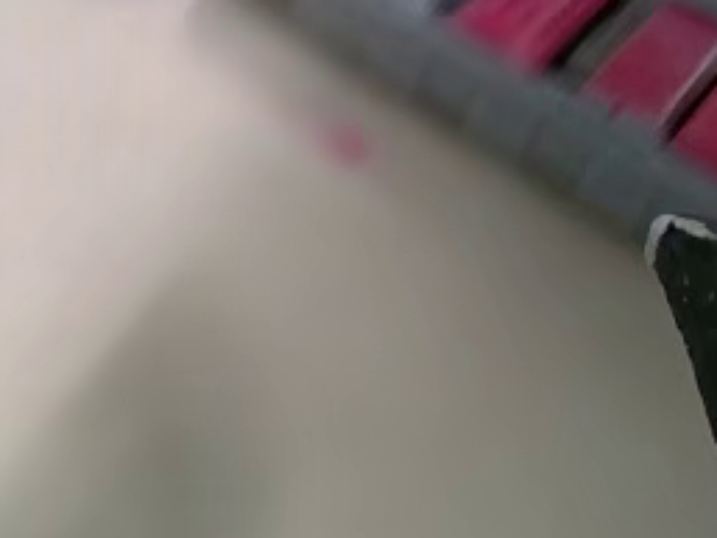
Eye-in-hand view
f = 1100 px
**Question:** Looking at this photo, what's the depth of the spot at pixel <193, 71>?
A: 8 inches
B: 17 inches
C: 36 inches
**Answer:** A: 8 inches

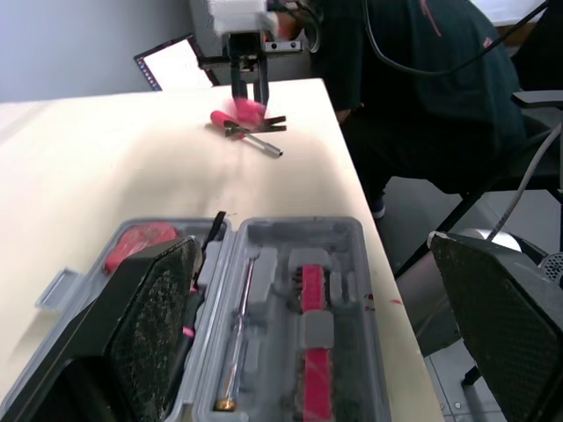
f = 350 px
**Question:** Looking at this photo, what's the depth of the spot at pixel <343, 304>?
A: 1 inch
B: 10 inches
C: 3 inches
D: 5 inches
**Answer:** B: 10 inches

